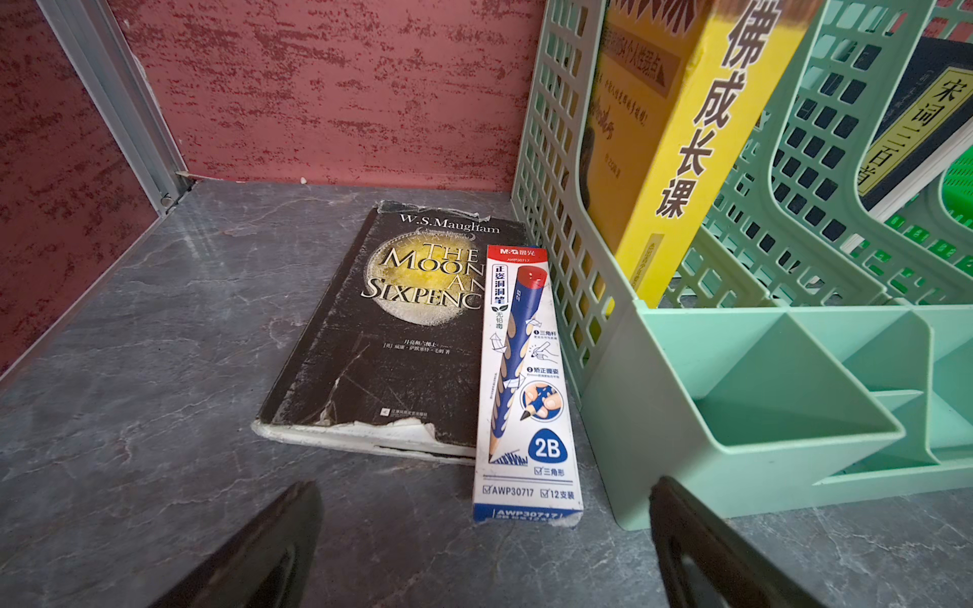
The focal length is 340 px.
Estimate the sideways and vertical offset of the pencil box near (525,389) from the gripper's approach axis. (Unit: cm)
Right: 2.3 cm, down: 3.6 cm
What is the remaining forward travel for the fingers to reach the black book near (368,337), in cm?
12.6 cm
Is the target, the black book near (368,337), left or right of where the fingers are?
Left
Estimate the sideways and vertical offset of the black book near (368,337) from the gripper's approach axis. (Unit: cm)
Left: 7.5 cm, down: 3.2 cm
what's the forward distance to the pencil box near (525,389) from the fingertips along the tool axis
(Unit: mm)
83 mm
